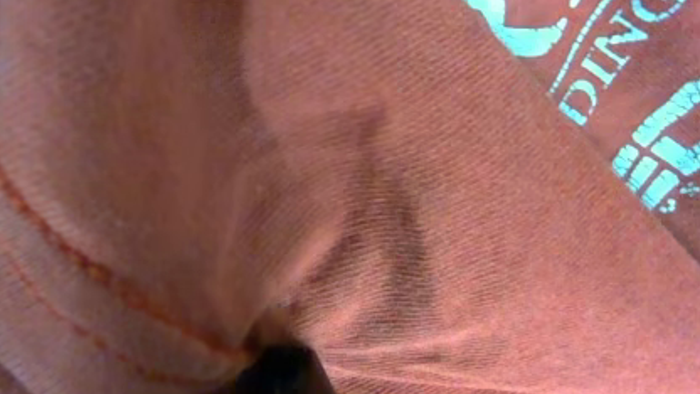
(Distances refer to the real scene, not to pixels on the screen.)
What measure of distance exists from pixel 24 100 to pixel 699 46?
0.394ft

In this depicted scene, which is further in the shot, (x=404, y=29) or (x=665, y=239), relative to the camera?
(x=665, y=239)

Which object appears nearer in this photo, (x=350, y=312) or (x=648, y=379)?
(x=350, y=312)

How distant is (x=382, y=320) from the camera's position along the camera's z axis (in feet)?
0.315

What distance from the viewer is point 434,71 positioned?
0.091 m

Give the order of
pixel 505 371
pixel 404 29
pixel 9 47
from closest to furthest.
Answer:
pixel 9 47 < pixel 404 29 < pixel 505 371

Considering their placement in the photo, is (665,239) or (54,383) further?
(665,239)

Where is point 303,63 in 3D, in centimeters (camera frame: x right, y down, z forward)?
(-0.8, -2.1, 8.6)

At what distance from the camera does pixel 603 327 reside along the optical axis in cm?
11.3

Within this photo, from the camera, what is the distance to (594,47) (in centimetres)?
10.9

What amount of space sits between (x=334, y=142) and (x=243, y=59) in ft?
0.065

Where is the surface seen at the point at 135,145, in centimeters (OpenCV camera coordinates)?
(-3.1, -0.7, 7.5)

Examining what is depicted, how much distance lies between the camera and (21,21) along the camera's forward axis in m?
0.066

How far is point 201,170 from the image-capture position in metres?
0.083

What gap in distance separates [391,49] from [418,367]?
0.191 ft

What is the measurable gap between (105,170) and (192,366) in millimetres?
34

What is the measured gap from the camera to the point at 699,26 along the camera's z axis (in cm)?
11.1

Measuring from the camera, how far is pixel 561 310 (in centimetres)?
10.9

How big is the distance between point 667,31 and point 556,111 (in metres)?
0.029

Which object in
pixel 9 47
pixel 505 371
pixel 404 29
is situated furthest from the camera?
pixel 505 371

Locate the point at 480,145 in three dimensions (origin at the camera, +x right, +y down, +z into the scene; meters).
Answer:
(0.022, -0.009, 0.096)

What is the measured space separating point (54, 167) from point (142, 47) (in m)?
0.021

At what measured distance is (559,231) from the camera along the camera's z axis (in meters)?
0.106
